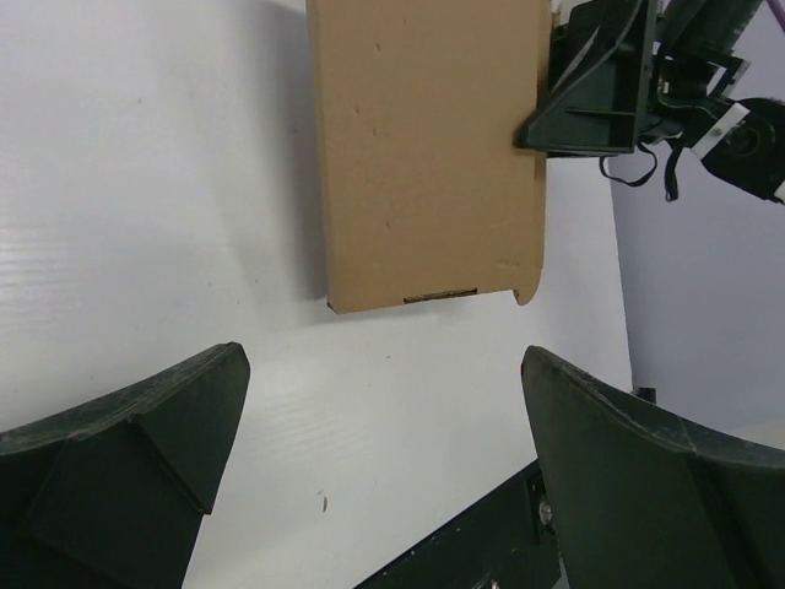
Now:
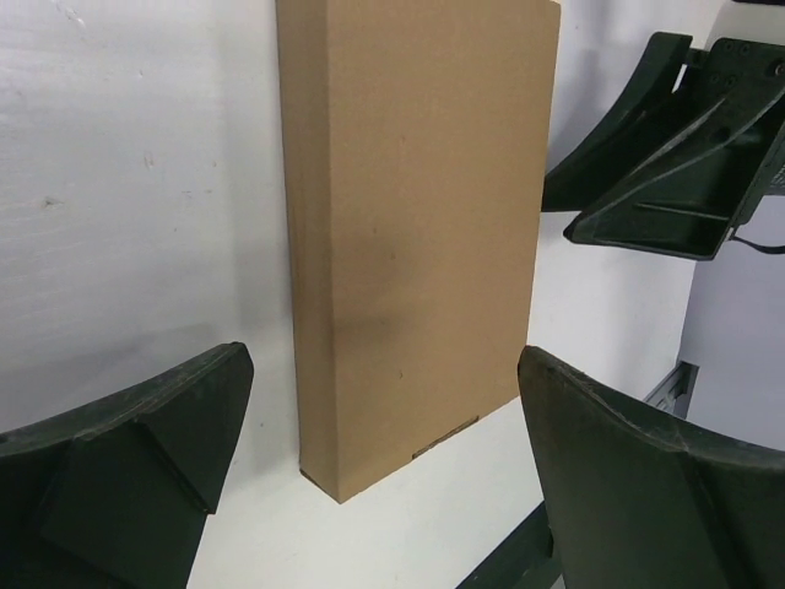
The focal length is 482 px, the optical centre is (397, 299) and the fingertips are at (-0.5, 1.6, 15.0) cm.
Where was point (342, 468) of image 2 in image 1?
[335, 286]
